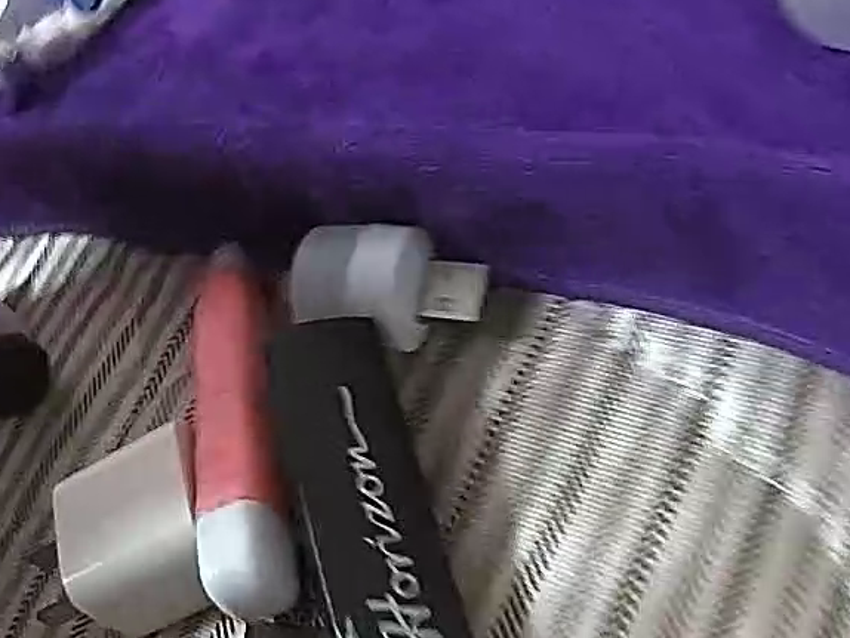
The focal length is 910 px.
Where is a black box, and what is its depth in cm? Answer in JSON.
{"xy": [390, 560], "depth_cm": 13.4}
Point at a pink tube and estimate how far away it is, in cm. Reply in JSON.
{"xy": [237, 441], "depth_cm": 14.4}
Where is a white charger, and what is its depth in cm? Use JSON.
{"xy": [123, 538], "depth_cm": 14.0}
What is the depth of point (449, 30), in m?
0.206
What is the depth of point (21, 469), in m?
0.184
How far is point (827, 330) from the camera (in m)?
0.140
